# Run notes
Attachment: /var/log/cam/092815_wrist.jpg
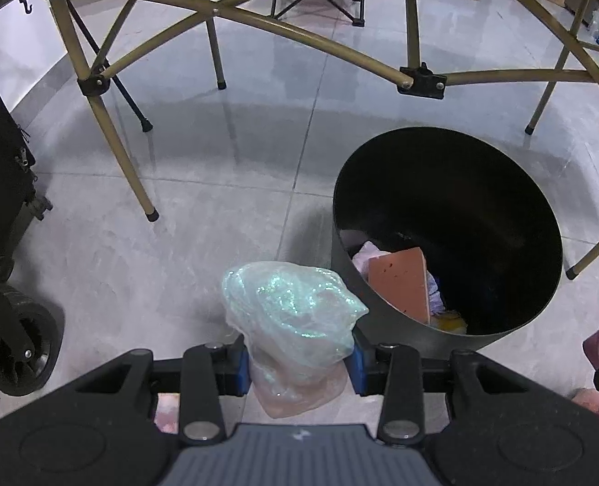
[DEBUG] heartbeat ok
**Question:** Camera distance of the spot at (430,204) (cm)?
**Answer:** Roughly 40.3 cm.

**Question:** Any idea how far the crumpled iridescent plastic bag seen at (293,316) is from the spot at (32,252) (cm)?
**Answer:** Roughly 73.2 cm.

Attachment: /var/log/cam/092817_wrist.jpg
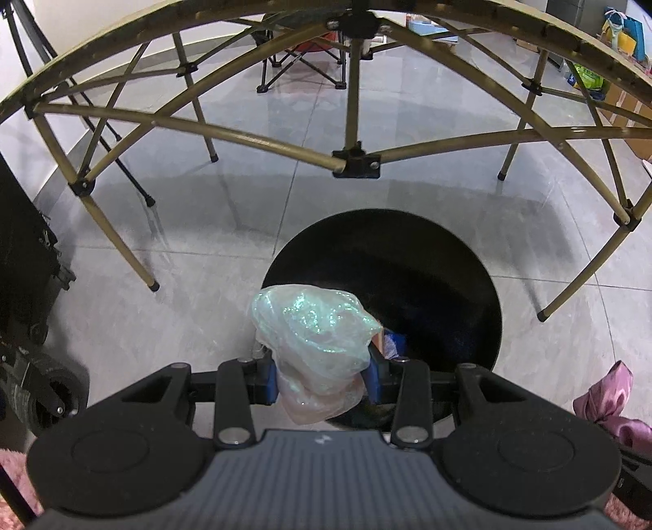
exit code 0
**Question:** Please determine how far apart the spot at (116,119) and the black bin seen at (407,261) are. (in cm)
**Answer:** Roughly 36.6 cm.

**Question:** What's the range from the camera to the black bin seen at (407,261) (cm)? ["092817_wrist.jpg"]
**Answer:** Roughly 34.6 cm.

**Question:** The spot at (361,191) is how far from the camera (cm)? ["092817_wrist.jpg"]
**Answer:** Roughly 70.1 cm.

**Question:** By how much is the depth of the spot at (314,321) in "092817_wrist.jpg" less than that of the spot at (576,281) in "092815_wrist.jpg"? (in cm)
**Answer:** 38.1 cm.

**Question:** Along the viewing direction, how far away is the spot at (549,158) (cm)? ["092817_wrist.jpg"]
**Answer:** Roughly 79.2 cm.

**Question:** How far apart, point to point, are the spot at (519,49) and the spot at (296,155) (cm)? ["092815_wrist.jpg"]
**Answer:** Roughly 113.3 cm.

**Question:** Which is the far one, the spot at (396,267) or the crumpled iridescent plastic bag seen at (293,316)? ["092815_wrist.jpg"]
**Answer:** The spot at (396,267).

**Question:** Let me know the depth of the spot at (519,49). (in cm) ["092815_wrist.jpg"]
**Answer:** Roughly 100.7 cm.

